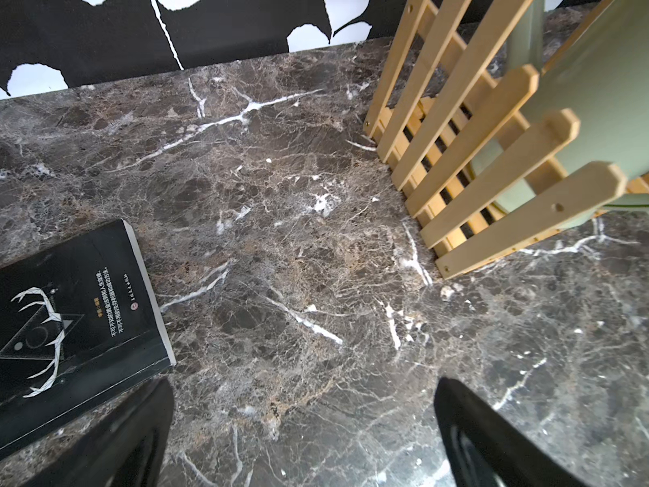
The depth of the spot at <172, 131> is 32.4 cm.
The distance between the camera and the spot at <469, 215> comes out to 23.9 cm.
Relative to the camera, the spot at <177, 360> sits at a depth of 24.0 cm.
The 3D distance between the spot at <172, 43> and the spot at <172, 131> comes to 11.6 cm.
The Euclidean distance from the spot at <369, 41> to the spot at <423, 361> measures 43.0 cm.
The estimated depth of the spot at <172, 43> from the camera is 33.7 cm.
